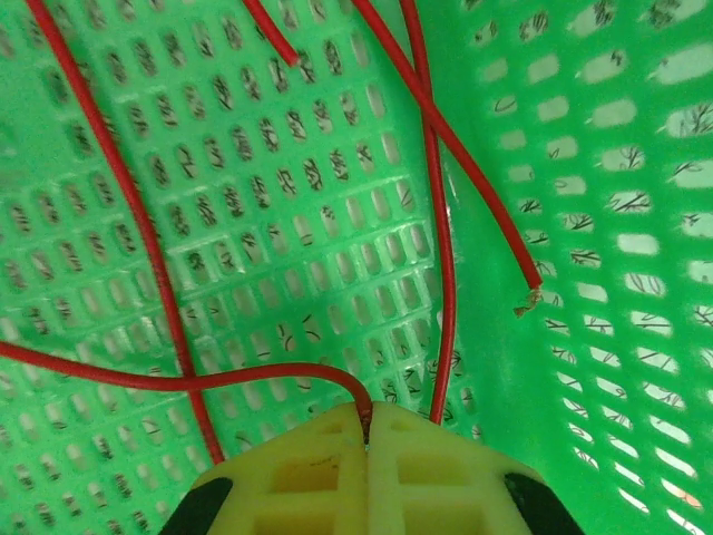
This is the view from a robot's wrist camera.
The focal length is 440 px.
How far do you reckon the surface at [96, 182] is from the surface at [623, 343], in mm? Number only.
117
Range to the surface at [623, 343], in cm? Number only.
8.2
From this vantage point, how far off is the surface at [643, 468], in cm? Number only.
8.9
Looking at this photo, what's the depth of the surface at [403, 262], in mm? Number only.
110
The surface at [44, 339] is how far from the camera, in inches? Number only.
4.1
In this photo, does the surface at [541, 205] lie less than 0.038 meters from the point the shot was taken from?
no
